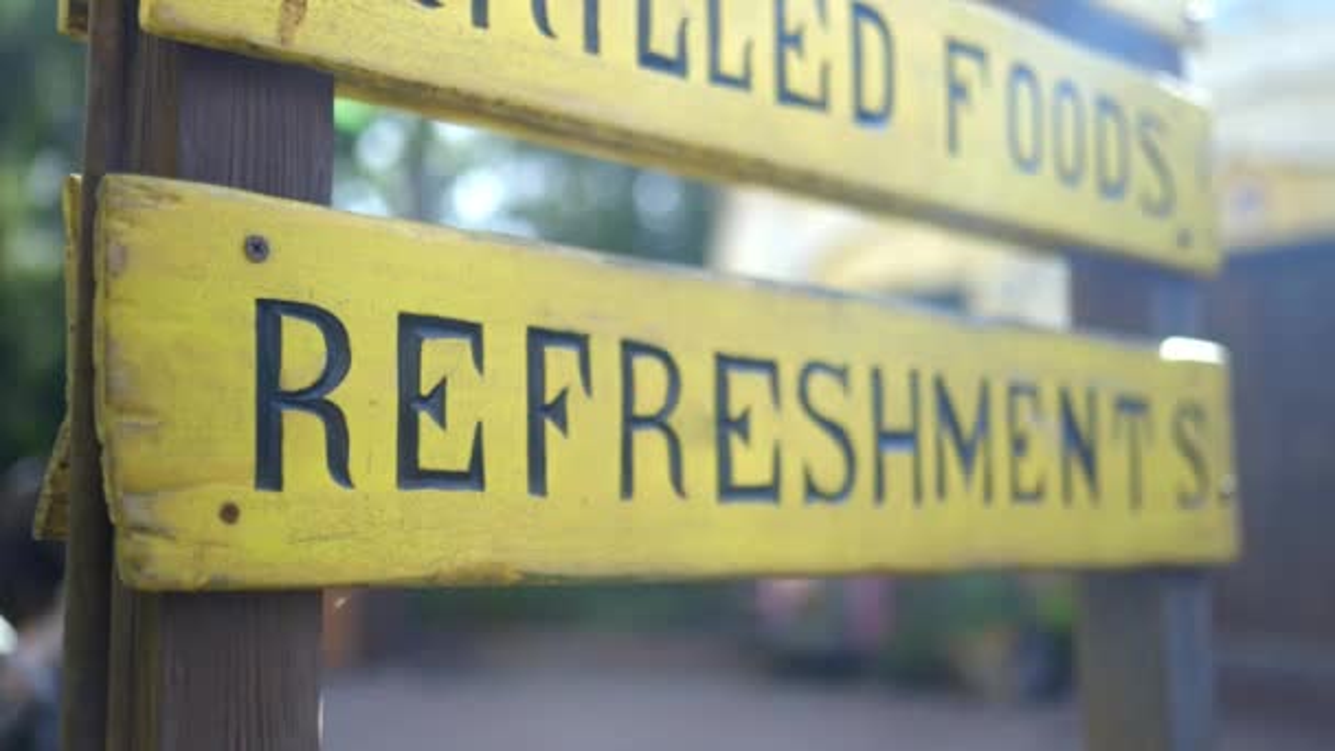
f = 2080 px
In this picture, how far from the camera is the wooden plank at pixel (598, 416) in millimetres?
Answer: 1080 mm
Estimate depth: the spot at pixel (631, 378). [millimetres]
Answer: 1095 mm
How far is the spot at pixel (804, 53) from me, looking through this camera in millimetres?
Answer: 1203 mm
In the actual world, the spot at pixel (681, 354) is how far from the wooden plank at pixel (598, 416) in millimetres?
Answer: 65 mm
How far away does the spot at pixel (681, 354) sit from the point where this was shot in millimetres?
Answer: 1116 mm
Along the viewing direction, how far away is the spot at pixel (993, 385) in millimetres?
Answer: 1278 mm
